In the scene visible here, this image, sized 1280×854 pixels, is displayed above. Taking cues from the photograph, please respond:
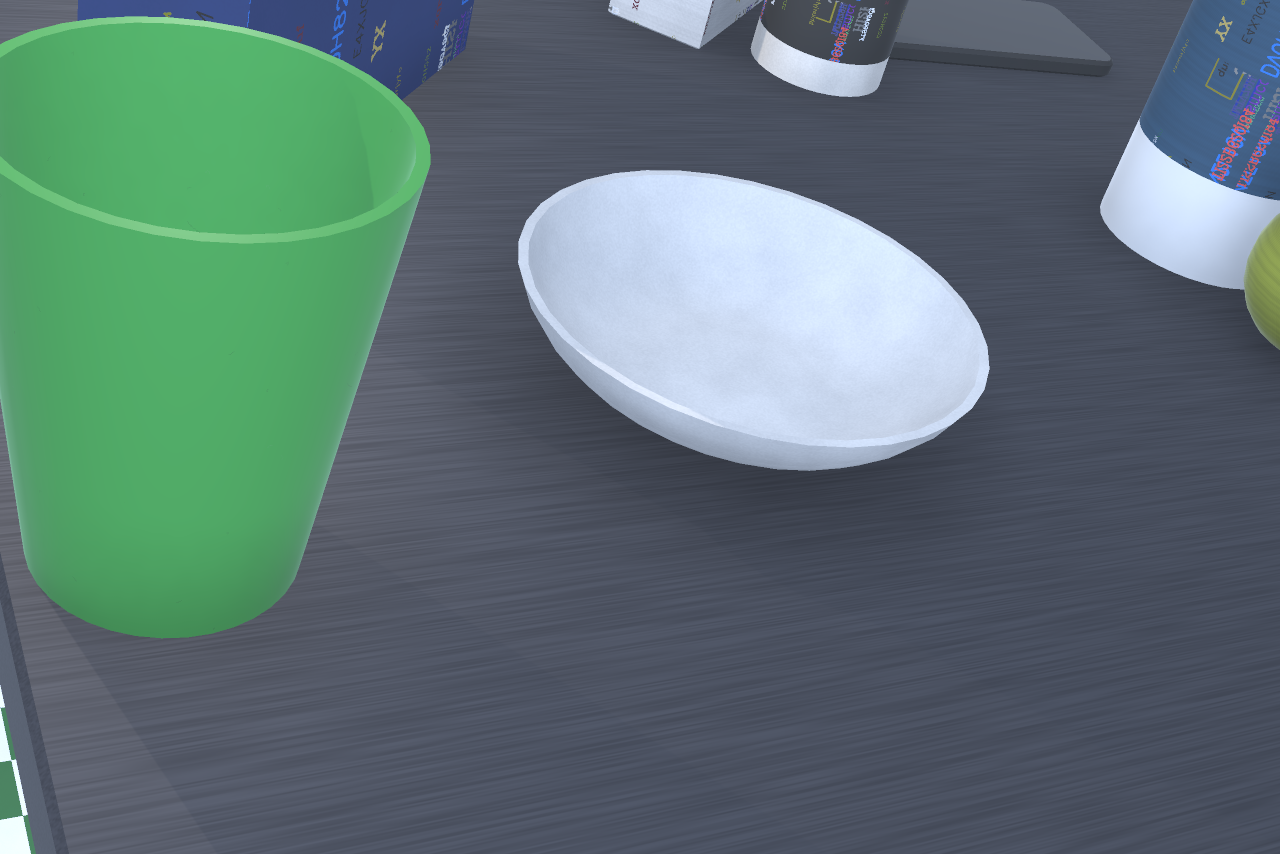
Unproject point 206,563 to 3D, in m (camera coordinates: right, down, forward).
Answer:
(-0.094, 0.030, 0.357)

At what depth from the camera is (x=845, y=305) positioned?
21.07 inches

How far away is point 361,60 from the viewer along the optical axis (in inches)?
21.74

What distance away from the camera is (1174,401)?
0.563 m

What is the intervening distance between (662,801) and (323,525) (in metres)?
0.113

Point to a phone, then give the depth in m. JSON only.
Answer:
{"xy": [997, 37], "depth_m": 0.783}

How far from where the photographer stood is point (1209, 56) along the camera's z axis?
0.608 metres

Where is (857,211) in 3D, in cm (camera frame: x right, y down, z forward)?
(8.2, -8.1, 62.1)

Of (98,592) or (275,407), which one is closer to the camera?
(275,407)

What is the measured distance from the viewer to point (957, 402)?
0.474m

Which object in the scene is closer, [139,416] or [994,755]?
[139,416]

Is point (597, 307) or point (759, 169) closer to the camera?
point (597, 307)

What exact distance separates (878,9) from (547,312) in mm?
297

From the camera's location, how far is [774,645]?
1.368ft

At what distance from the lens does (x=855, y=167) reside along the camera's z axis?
25.65 inches

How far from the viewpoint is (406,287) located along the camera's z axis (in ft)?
1.665

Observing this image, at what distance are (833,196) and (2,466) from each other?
335 mm

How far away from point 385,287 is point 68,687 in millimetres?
111
